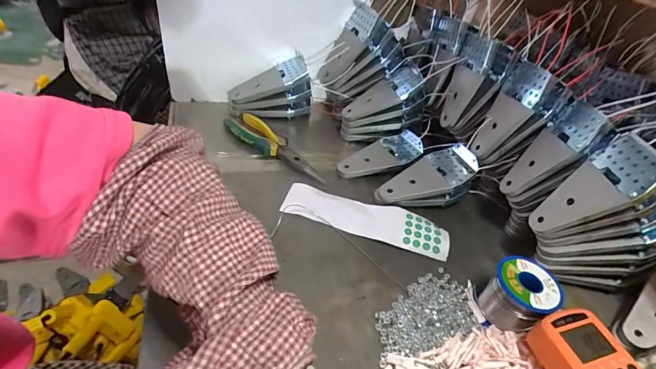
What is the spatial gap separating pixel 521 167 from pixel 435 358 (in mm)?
271

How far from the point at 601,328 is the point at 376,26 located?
47.3 cm

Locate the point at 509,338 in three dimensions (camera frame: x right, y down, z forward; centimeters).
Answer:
(18.7, 15.8, 36.0)

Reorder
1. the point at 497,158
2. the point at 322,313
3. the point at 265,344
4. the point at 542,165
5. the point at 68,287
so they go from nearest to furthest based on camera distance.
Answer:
the point at 265,344
the point at 322,313
the point at 542,165
the point at 497,158
the point at 68,287

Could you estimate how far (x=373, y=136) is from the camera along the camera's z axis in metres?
0.598

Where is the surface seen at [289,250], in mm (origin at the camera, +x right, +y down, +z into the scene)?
(-47, 79, 422)

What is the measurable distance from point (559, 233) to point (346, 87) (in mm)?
388

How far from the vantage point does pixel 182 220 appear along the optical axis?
0.212 metres

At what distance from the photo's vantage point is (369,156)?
54.8 centimetres

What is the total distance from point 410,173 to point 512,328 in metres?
0.230

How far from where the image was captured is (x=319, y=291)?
1.265 feet

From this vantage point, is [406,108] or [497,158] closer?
[497,158]

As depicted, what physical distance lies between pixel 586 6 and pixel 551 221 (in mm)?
353

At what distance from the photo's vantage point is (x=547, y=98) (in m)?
0.442

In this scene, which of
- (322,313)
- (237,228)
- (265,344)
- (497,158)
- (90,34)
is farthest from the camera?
(90,34)

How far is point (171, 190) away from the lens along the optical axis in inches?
8.74

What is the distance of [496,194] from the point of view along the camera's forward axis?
0.531 metres

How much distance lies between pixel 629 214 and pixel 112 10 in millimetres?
1162

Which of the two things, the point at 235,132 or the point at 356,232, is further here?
the point at 235,132

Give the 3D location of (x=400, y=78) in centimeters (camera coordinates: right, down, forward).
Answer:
(12.1, -17.7, 58.5)

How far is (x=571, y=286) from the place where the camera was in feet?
1.495

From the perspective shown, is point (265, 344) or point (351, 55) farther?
point (351, 55)

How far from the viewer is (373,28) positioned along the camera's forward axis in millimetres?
541
